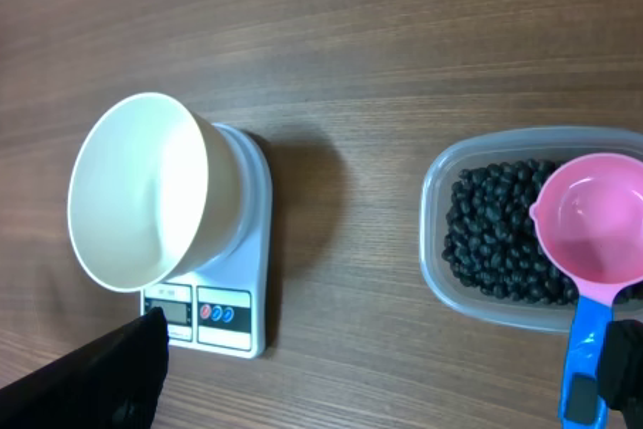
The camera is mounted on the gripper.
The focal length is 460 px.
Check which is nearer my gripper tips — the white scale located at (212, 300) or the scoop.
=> The scoop
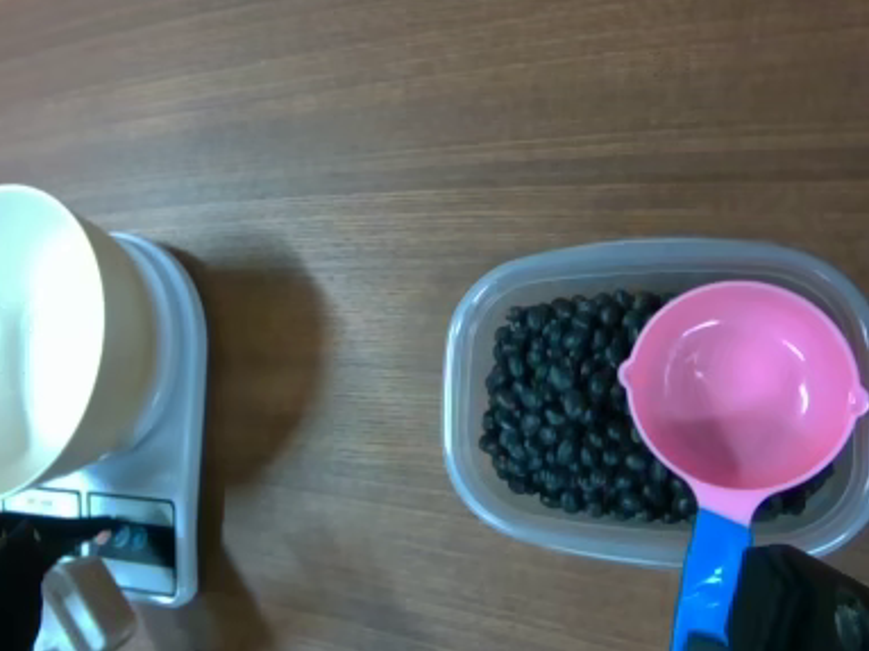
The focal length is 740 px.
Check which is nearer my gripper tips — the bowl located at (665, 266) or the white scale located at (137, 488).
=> The bowl
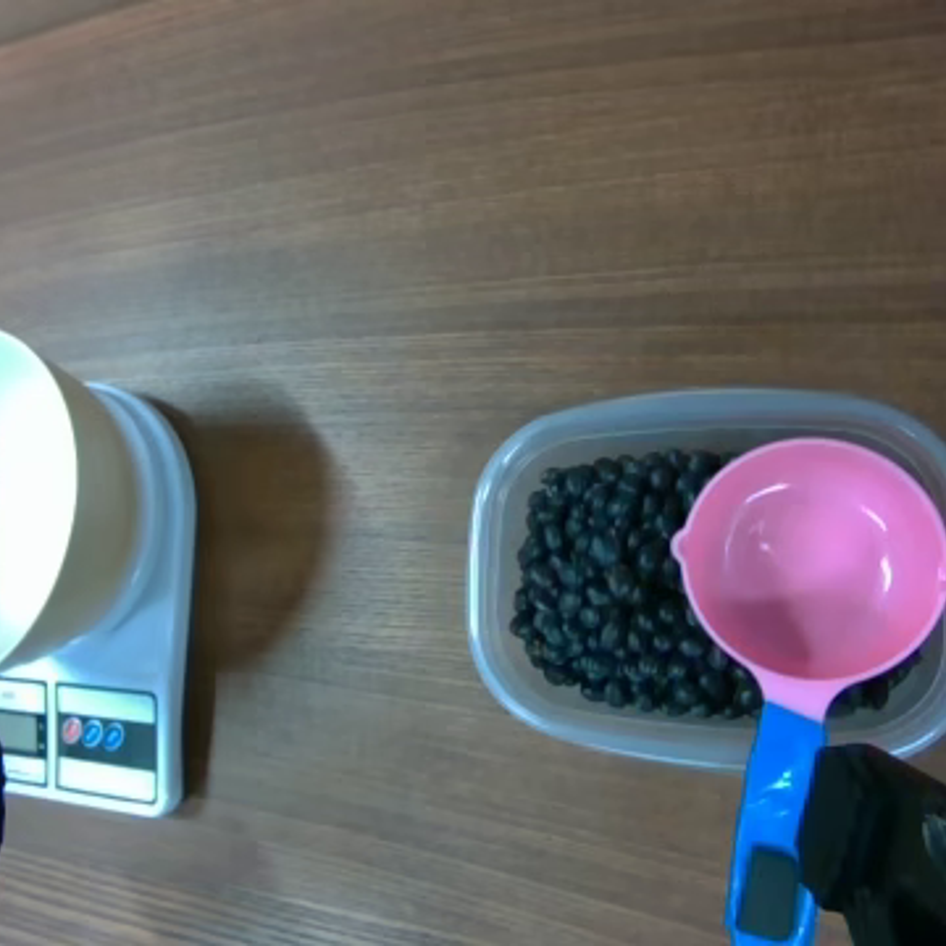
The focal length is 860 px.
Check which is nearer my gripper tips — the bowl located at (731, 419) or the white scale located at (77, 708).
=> The bowl
